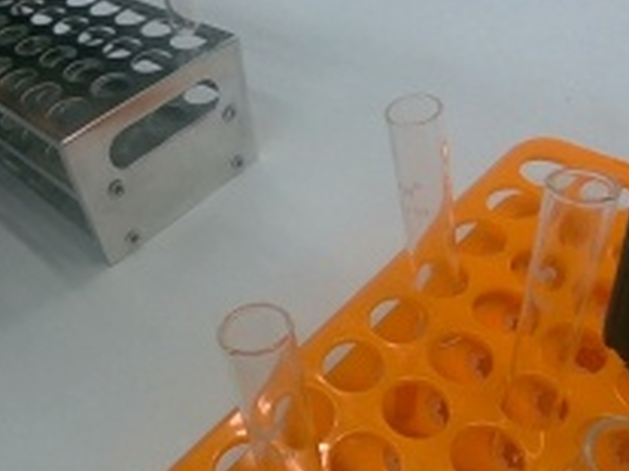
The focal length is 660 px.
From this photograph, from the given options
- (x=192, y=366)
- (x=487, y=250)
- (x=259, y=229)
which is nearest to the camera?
(x=487, y=250)

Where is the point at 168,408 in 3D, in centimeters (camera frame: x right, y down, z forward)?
(-5.6, 6.7, 25.0)

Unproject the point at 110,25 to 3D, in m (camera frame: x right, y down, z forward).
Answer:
(-0.103, -0.107, 0.324)

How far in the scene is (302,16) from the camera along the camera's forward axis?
0.469 metres

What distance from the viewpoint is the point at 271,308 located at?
0.133 metres

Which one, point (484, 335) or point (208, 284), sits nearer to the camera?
point (484, 335)

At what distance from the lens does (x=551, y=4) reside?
1.465ft

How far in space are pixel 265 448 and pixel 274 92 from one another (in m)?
0.288

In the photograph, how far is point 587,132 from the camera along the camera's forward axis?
35.0 centimetres

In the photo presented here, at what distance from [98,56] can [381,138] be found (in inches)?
6.01

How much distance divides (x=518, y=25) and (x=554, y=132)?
0.369ft

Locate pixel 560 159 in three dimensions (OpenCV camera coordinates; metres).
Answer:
(0.091, -0.029, 0.261)

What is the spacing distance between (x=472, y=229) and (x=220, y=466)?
0.388 feet

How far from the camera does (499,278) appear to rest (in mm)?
221

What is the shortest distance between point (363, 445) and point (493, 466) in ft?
0.112

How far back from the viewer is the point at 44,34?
326 mm

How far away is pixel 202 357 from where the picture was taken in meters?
0.266

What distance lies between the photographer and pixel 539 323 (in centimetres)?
17.4

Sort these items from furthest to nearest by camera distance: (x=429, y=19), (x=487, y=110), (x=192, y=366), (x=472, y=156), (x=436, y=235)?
(x=429, y=19) > (x=487, y=110) > (x=472, y=156) > (x=192, y=366) > (x=436, y=235)

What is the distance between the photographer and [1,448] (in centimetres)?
24.1

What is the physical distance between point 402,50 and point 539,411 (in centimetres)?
28.8

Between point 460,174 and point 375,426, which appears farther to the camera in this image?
point 460,174
